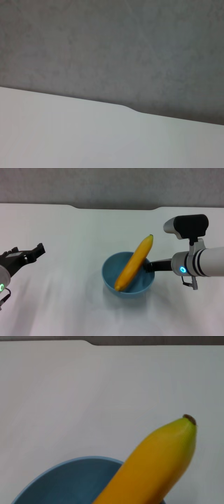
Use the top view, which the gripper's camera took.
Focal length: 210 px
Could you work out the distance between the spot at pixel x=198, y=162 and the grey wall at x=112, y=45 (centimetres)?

33 centimetres.

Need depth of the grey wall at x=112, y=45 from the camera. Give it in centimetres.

54 centimetres.

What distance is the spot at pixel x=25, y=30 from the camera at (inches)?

20 inches.

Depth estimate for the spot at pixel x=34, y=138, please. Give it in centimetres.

43 centimetres.

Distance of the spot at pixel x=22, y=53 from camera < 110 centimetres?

Yep.

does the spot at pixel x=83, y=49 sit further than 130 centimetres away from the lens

Nope.

